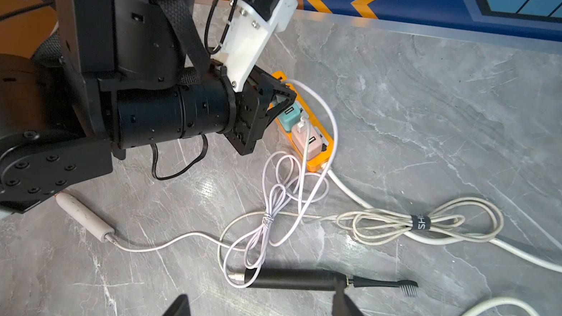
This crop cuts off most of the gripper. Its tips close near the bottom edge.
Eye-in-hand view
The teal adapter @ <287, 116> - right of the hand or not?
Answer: Yes
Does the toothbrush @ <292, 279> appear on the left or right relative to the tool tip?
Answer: right
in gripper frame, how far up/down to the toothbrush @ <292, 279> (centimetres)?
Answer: down by 18.1
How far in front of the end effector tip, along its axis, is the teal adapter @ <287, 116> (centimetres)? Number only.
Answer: 25.6
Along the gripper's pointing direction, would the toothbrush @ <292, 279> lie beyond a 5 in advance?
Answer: Yes
